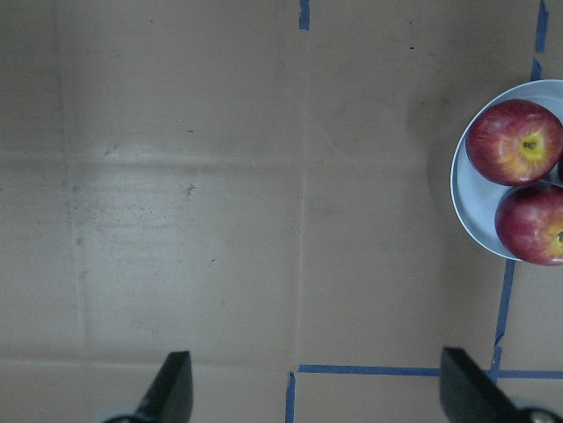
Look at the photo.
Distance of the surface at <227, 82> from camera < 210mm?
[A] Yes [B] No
B

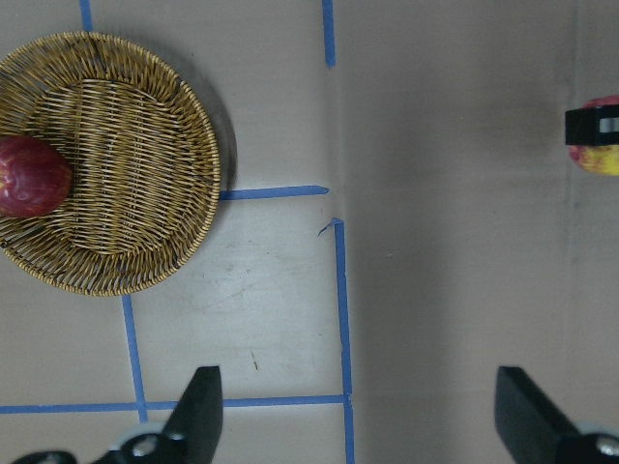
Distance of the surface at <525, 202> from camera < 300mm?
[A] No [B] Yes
A

